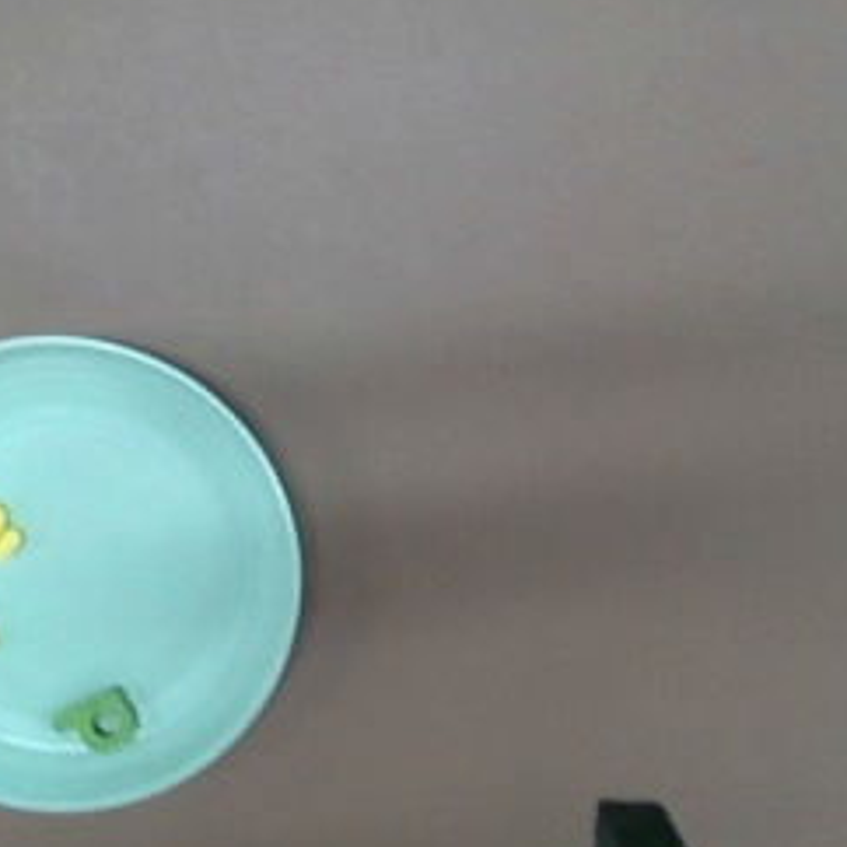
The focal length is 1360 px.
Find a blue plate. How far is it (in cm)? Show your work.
Pixel: (54, 530)
Opposite edges: (57, 337), (57, 810)
Size in the image = 810 - 337 = 473 px
True size: about 19.8 cm
Depth = focal length * true size / size in the image = 1360 * 19.8 / 473 = 56.9 cm
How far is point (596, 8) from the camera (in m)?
0.555
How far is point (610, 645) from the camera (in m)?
0.581
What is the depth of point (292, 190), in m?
0.563
